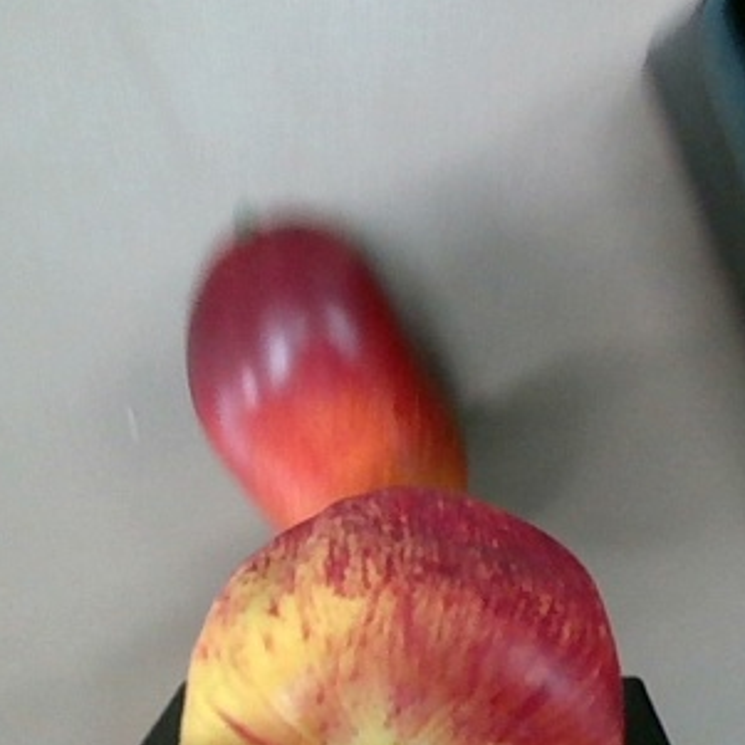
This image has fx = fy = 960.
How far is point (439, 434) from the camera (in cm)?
27.3
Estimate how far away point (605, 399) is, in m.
0.313
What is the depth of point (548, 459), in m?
0.317
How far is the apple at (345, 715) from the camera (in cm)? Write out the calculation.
Actual size ≈ 5.7 cm
Edges: (184, 715), (622, 715)
Size in the image = 622 - 184 = 438 px
Distance from the camera = focal length · actual size / size in the image = 960 · 5.7 / 438 = 12.5 cm
